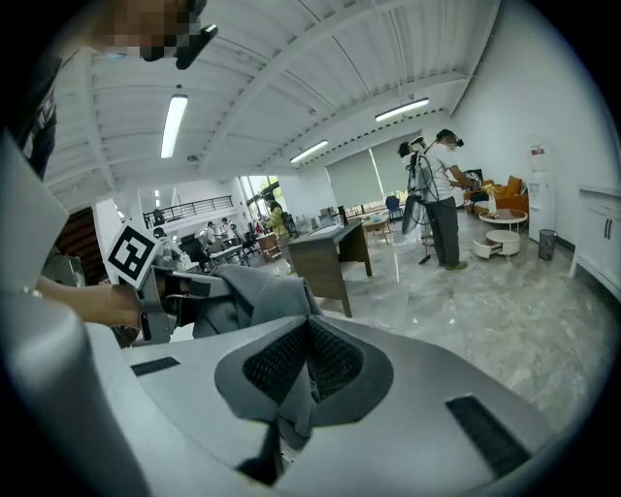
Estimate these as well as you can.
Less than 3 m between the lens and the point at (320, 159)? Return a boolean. false
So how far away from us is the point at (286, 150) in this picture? 3.5 m
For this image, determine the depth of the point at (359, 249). 1.7 m
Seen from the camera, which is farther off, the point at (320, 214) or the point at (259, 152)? the point at (320, 214)
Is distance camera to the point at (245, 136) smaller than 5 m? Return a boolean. true
